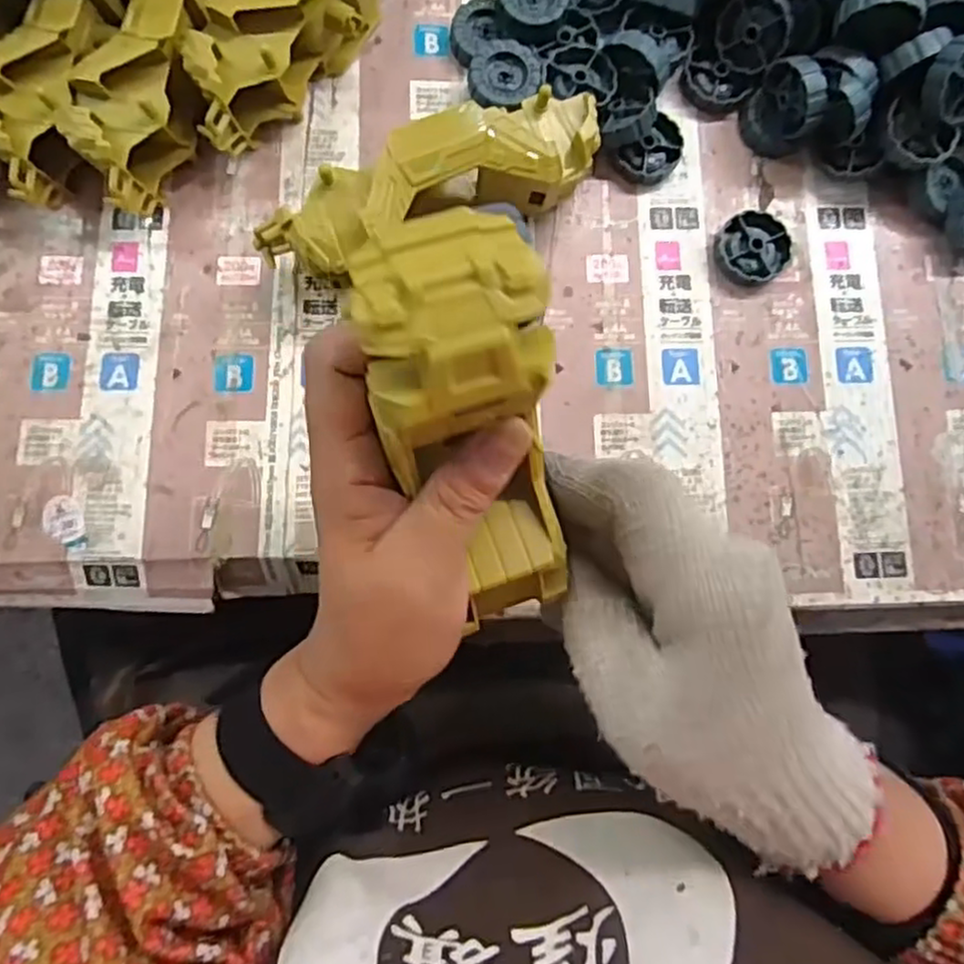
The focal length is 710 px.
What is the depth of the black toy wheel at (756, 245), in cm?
38.5
